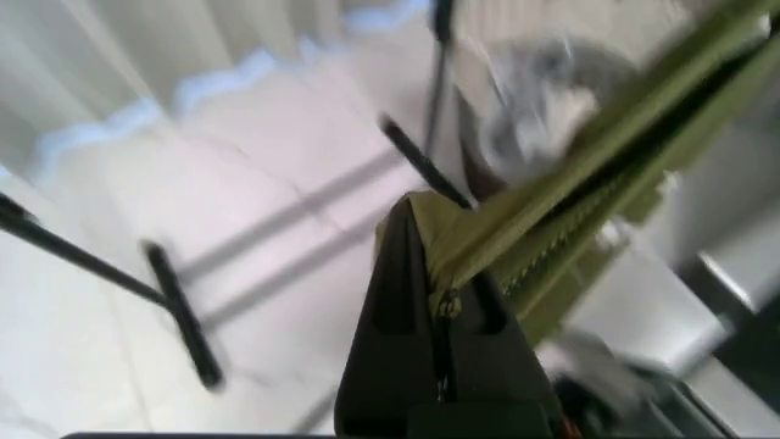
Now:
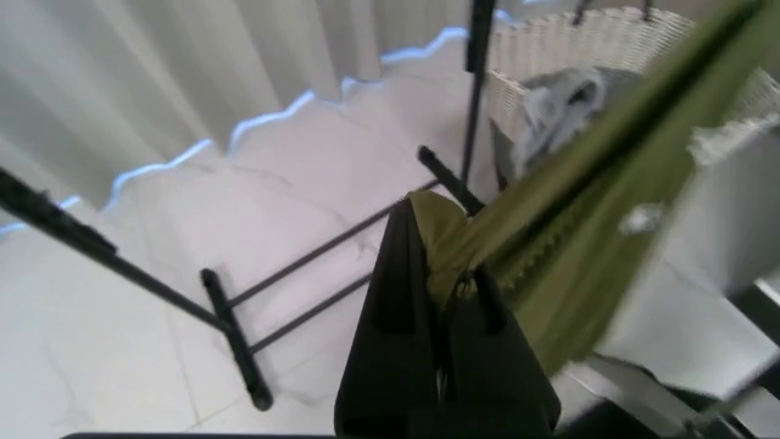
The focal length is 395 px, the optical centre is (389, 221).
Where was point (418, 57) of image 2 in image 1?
[380, 18]
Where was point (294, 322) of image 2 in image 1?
[247, 298]
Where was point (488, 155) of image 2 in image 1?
[452, 125]
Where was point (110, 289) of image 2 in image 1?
[39, 266]
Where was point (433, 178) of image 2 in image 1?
[396, 151]
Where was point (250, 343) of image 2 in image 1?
[199, 319]
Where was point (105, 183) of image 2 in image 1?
[30, 148]
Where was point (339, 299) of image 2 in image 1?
[298, 273]
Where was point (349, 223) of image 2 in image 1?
[306, 195]
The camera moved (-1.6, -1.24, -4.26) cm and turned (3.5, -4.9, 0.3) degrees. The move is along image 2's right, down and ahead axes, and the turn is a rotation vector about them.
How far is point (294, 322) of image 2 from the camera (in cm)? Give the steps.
Match in image 1: (247, 298)
Lens distortion: small
Without the rotation = (247, 298) rotated by (-3.5, 4.9, -0.3) degrees = (283, 322)
Disparity in x = 283 - 294 = -11 px
Pixels from centre = 283 - 389 = -106 px
Depth = (focal length · move right - pixels from centre · move ahead) / disparity = (395 · (-1.6) - (-106) · (-4.26)) / (-11) = (-632 - 451.56) / (-11) = -1083.56 / (-11) = 98.5 cm
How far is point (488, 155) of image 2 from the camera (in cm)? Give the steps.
Match in image 1: (452, 125)
Lens distortion: small
Without the rotation = (452, 125) rotated by (-3.5, 4.9, -0.3) degrees = (486, 148)
Disparity in y = 148 - 155 = -7 px, too small to triangulate
Depth by eye ≈ 121.4 cm
